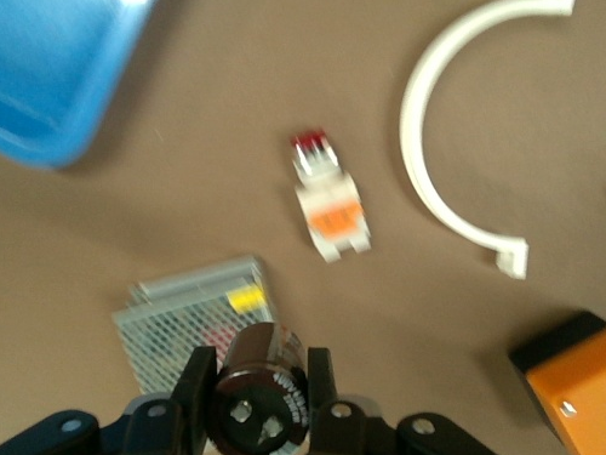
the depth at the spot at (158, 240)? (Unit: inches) 13.0 inches or so.
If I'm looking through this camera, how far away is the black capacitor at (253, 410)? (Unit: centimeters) The depth is 13.5 centimeters.
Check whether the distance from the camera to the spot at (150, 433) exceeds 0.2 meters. No.
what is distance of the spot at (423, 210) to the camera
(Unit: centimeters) The camera is 33.3 centimeters from the spot at (423, 210).
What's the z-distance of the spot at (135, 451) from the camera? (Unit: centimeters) 9.7 centimeters or so.
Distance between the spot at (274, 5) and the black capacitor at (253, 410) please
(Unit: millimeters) About 255 millimeters, straight-line.
